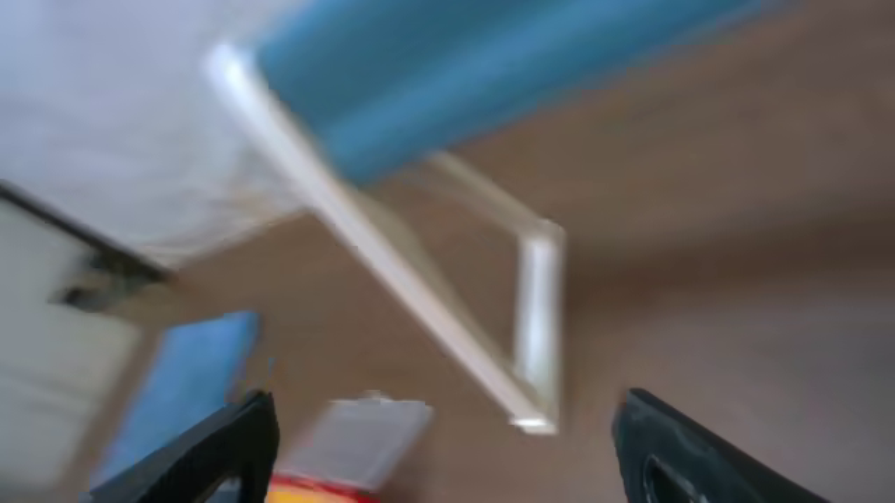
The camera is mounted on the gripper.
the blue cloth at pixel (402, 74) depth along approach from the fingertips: 111 mm.
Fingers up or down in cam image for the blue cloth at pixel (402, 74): Up.
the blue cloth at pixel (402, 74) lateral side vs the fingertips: Left.
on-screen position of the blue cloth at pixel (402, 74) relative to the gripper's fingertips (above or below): Above.
